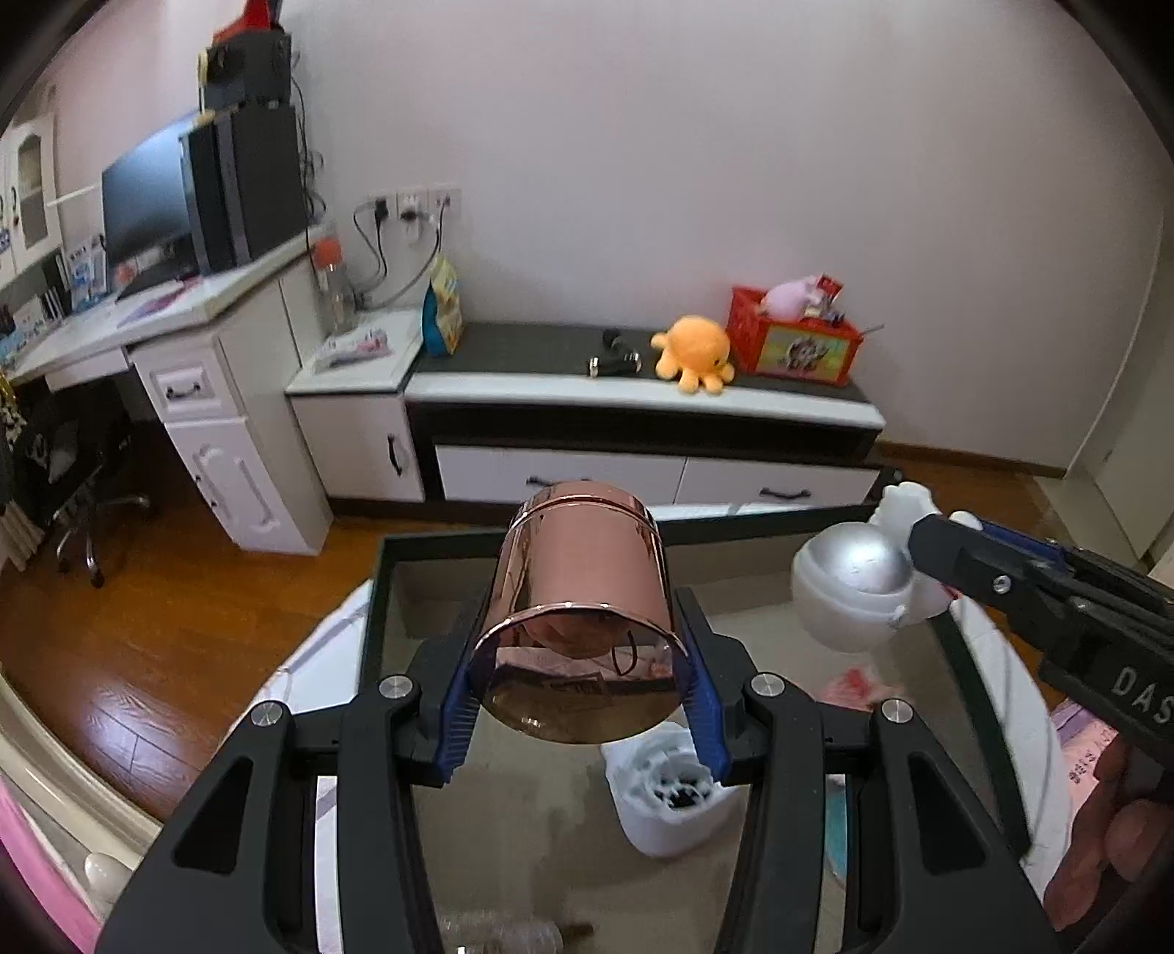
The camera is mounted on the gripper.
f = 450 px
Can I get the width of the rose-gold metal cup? Roughly 37 mm.
